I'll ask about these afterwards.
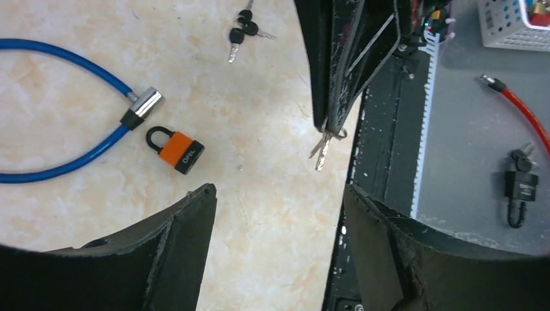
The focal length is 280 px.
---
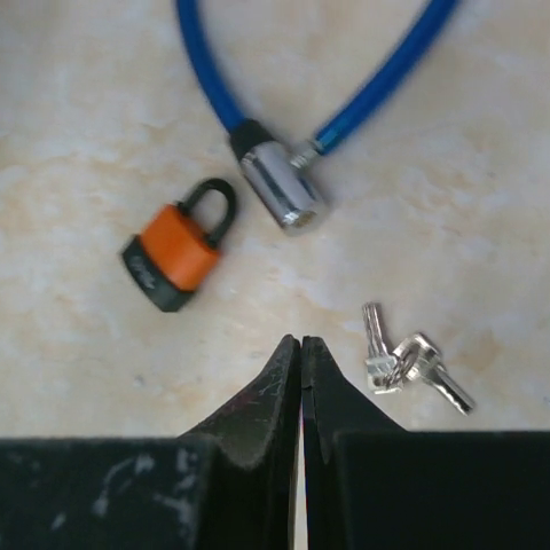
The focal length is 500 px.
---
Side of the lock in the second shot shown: left.
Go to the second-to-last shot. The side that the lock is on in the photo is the left.
